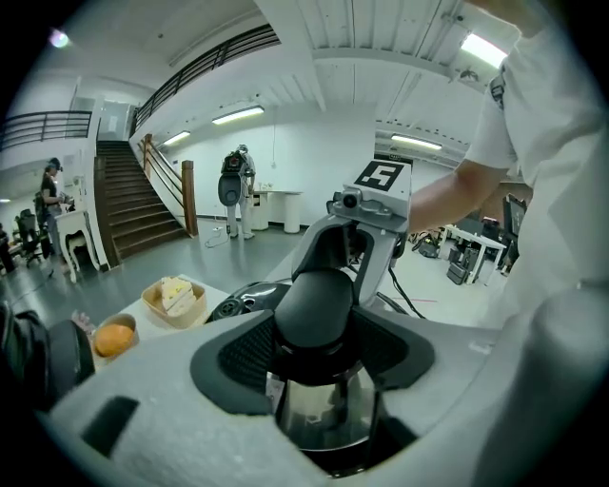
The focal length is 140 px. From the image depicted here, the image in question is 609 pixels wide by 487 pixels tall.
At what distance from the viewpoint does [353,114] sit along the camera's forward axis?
2.088m

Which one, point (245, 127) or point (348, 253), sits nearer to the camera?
point (348, 253)

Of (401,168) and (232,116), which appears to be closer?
(401,168)

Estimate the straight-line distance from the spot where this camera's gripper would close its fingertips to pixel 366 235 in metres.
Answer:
0.097

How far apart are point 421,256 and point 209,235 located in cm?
414.7

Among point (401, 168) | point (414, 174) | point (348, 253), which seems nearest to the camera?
point (401, 168)

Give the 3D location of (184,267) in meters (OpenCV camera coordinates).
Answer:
(-1.364, 0.290, 1.273)

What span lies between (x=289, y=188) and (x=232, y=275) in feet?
6.824

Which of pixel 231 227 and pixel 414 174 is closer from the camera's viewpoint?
pixel 231 227

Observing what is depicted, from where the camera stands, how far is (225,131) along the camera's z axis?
2.648m

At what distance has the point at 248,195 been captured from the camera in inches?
83.04

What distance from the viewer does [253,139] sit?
8.529 feet

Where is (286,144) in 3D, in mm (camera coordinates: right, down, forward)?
(-431, -1937, 2518)

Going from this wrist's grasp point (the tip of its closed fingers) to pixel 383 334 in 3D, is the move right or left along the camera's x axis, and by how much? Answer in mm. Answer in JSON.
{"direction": "right", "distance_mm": 30}

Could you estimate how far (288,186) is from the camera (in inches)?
109.18

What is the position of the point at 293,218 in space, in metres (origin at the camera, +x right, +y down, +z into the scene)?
(-0.270, -0.417, 2.547)

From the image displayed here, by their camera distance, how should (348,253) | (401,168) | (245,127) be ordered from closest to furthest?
(401,168) < (348,253) < (245,127)

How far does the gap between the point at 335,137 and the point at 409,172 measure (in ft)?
9.400

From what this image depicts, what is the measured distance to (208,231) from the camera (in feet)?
7.958

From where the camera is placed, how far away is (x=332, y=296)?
111 millimetres

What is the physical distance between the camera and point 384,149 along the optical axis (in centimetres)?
339.9

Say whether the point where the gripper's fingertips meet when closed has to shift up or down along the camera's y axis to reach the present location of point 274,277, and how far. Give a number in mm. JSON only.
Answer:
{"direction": "down", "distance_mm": 300}

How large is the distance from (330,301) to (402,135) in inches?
143.26

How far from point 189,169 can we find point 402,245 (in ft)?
9.567

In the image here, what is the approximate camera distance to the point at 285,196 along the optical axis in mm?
2443

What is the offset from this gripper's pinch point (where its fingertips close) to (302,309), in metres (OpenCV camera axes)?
(-0.013, -0.002, -0.008)

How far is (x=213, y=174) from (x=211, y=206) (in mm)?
843
